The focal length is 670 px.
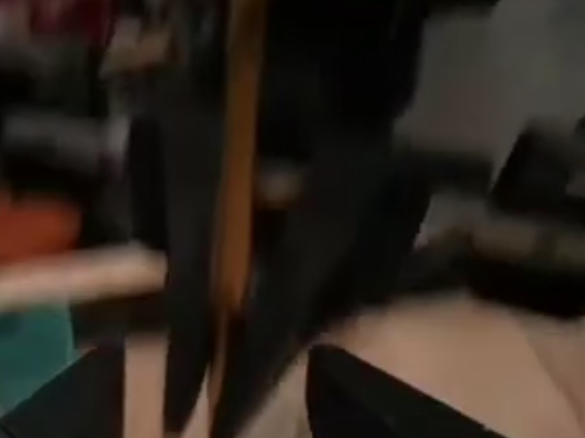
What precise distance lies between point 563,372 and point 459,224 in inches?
14.21

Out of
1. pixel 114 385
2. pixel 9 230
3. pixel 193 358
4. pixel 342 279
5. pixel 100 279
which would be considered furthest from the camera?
pixel 9 230

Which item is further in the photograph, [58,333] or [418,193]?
[58,333]

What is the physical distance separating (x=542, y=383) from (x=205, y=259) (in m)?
0.409

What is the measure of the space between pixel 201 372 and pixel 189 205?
0.139 ft

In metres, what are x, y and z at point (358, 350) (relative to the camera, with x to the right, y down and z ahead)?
(0.051, 0.107, 0.557)

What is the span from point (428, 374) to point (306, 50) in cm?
38.1

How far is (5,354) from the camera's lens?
544 mm

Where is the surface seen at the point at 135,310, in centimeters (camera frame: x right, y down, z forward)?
(-15.1, 8.8, 62.6)

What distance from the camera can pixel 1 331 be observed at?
0.538m

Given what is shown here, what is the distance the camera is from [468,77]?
3.763 m

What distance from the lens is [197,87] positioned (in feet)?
0.581

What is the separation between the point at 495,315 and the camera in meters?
0.578

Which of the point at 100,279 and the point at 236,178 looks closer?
the point at 236,178

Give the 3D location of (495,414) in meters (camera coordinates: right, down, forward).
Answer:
(0.134, 0.133, 0.476)

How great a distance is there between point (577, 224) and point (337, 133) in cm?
6.6

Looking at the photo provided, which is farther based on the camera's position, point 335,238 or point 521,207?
point 521,207

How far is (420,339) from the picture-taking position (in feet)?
1.836

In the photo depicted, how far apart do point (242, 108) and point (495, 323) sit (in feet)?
1.495

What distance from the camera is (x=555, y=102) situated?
326.7 centimetres

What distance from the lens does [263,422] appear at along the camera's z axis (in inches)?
19.32

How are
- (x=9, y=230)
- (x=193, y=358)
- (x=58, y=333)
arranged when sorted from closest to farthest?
(x=193, y=358) → (x=58, y=333) → (x=9, y=230)

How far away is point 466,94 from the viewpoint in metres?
3.544
